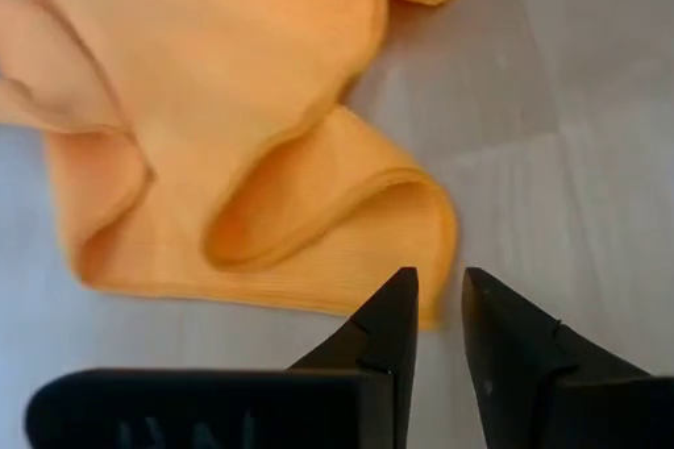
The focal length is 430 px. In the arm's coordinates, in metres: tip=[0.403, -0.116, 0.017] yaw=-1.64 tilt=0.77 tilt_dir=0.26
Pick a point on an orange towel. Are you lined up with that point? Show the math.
Orange towel: at (241, 198)
Going straight down, the gripper lands at: (455, 303)
Gap right in the image: about -0.073 m
Gap up in the image: about 0.040 m
Image right, in the arm's axes = (cos(yaw), sin(yaw)) = (cos(-1.64), sin(-1.64)) = (-0.069, -0.998)
Image up, in the arm's axes = (-sin(yaw), cos(yaw)) = (0.998, -0.069)
Move = gap right * image right + gap up * image up = -0.073 * (-0.069, -0.998) + 0.040 * (0.998, -0.069) = (0.045, 0.070) m
Target = tip + move = (0.403, -0.116) + (0.045, 0.070) = (0.448, -0.046) m
Length of the move = sqrt(0.045^2 + 0.070^2) = 0.083 m
Lined up (within 0.02 m)? 0.083 >= 0.02, so no
